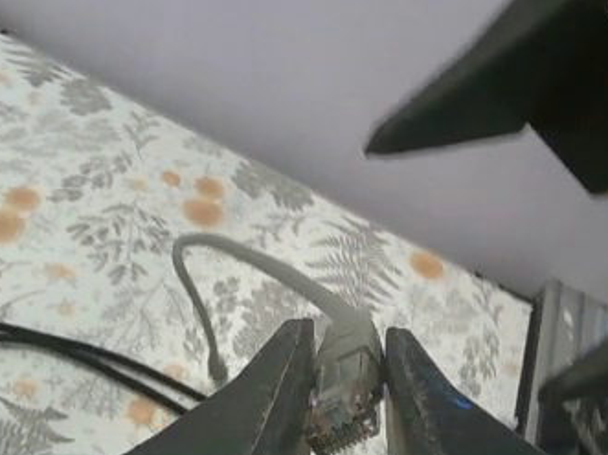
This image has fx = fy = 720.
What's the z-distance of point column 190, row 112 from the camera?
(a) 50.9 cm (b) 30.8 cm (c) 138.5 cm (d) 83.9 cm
(d)
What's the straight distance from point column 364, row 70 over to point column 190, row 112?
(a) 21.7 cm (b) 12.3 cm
(a)
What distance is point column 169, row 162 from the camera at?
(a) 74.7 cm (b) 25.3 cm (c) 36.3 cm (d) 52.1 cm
(a)
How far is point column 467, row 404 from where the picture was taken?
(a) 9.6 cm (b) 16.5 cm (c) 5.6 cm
(a)
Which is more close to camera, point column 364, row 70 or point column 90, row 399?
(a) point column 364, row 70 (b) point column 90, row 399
(b)
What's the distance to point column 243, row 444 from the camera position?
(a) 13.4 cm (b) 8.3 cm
(b)
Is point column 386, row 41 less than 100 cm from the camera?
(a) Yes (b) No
(a)
